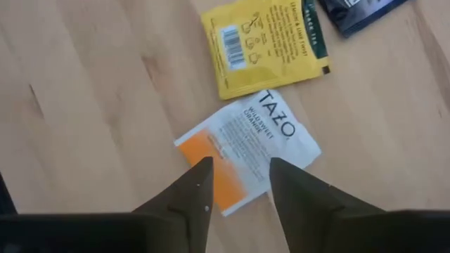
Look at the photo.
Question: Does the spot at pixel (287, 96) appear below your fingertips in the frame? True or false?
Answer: False.

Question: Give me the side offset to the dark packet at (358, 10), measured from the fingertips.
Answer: Right 7.7 centimetres.

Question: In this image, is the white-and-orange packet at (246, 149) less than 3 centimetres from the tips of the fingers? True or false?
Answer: False.

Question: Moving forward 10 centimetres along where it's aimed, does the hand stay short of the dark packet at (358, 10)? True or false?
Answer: False.

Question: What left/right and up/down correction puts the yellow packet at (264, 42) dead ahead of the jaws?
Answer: Right 1.7 centimetres and up 5.6 centimetres.

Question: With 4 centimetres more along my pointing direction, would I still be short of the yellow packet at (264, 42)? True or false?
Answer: True.

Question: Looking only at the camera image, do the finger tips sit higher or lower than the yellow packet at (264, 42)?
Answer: Lower.

